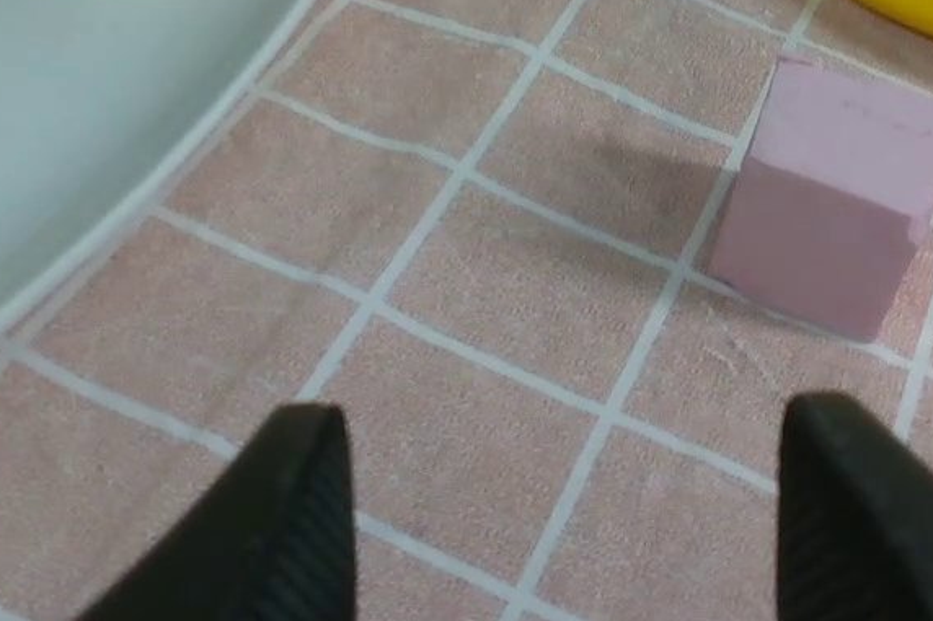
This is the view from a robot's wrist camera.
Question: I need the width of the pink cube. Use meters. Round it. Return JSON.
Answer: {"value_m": 0.03}

